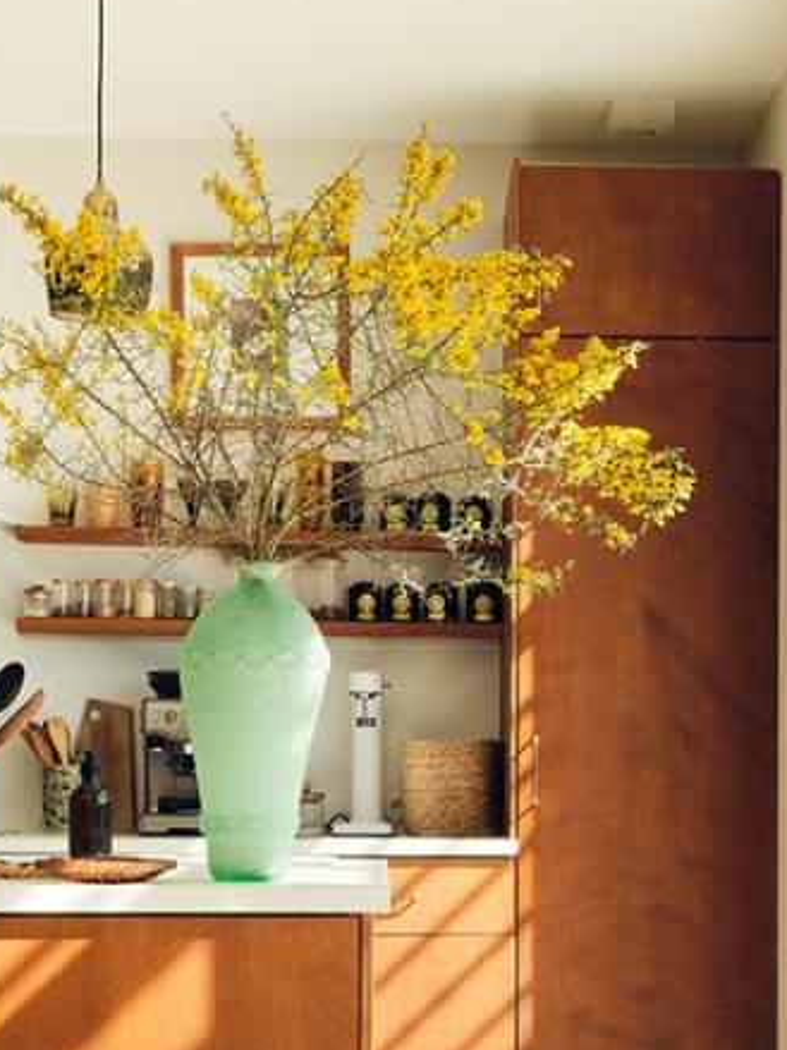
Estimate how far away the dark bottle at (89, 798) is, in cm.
344.1
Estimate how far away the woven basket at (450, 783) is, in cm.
591.4
